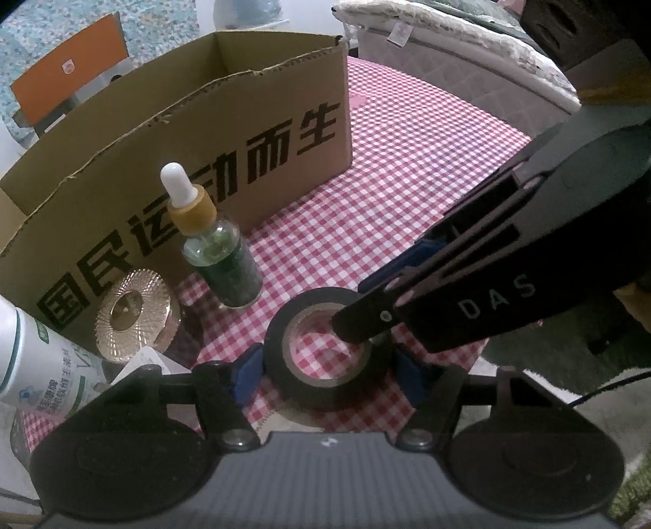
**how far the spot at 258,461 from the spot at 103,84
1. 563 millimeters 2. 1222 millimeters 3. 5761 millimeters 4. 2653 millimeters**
2

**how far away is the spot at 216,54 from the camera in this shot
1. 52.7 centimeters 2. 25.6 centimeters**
2

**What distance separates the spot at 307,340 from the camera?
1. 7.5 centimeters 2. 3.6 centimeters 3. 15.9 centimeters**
3

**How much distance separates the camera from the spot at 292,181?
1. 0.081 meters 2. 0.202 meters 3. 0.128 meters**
2

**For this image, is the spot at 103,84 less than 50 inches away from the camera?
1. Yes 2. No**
1

